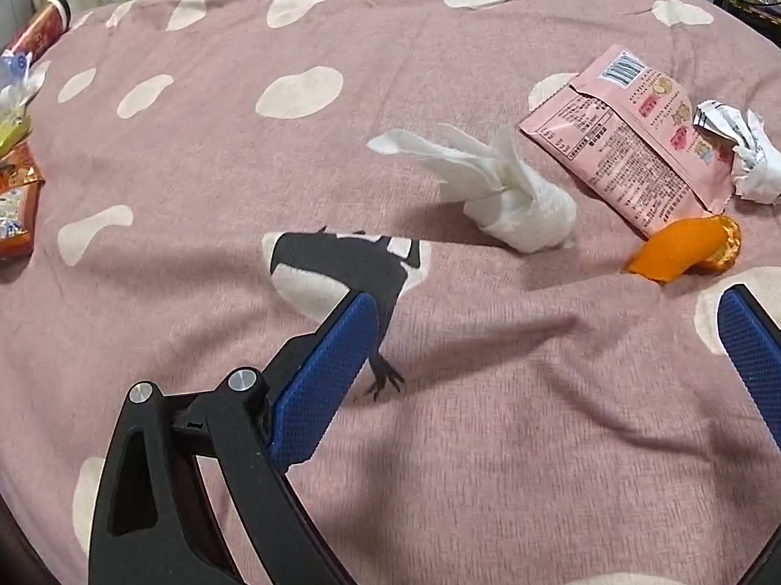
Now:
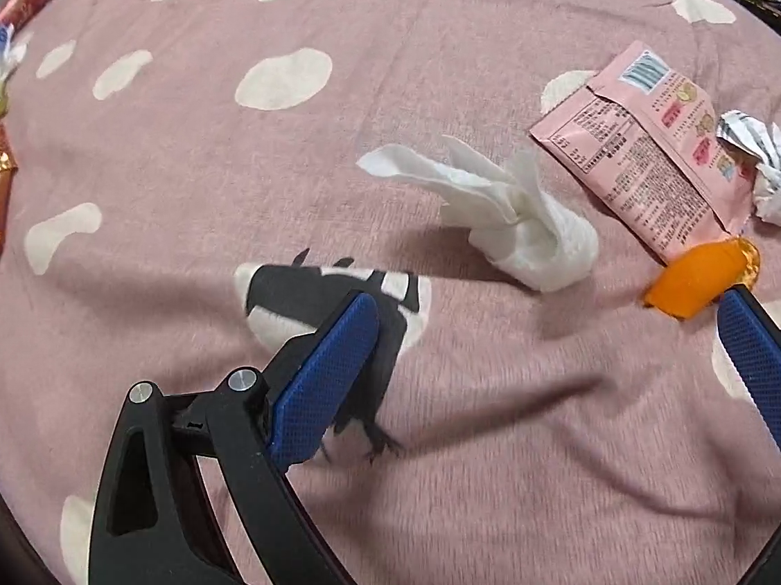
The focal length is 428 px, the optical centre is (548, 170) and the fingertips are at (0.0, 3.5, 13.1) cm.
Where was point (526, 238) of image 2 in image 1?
[511, 204]
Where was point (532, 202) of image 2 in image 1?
[514, 173]
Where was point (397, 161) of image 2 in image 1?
[400, 144]
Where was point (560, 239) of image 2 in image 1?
[537, 199]
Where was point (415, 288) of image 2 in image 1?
[417, 249]
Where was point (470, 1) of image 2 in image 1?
[465, 18]
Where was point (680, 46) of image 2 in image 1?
[657, 47]
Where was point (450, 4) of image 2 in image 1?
[447, 22]
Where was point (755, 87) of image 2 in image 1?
[730, 79]
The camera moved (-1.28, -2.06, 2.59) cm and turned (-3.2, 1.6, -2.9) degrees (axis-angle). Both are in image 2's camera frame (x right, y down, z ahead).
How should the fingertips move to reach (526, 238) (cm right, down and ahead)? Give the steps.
Match in image 1: (511, 204)
Lens distortion: small
Corrected for the turn = (511, 204) rotated by (3.2, -1.6, 2.9) degrees = (498, 178)
Parallax in y = 178 - 238 = -60 px
Pixels from centre = 178 - 170 = 8 px
Depth = (focal length * move down - pixels from centre * move ahead) / parallax = (428 * (-2.06) - 8 * 2.59) / (-60) = (-881.68 - 20.72) / (-60) = -902.4 / (-60) = 15.0 cm
Right of the camera = (x - centre x) * depth / focal length = (526 - 548) * 15.0 / 428 = -0.8 cm
Down from the camera = (y - centre y) * depth / focal length = (238 - 170) * 15.0 / 428 = 2.4 cm
From the fingertips = (right, down, depth) - fingertips = (-0.8, 2.4, 15.0) - (0.0, 3.5, 13.1) = (-0.8, -1.1, 1.9) cm
Between the fingers? no
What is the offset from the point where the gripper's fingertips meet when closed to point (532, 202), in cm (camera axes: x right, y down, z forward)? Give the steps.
Match in image 1: (514, 173)
Lens distortion: small
Corrected for the turn = (514, 173) rotated by (3.2, -1.6, 2.9) degrees = (502, 147)
Parallax in y = 147 - 202 = -55 px
Pixels from centre = 147 - 170 = -23 px
Depth = (focal length * move down - pixels from centre * move ahead) / parallax = (428 * (-2.06) - (-23) * 2.59) / (-55) = (-881.68 - (-59.57)) / (-55) = -822.11 / (-55) = 14.9 cm
Right of the camera = (x - centre x) * depth / focal length = (532 - 548) * 14.9 / 428 = -0.6 cm
Down from the camera = (y - centre y) * depth / focal length = (202 - 170) * 14.9 / 428 = 1.1 cm
From the fingertips = (right, down, depth) - fingertips = (-0.6, 1.1, 14.9) - (0.0, 3.5, 13.1) = (-0.6, -2.4, 1.8) cm
Between the fingers? no
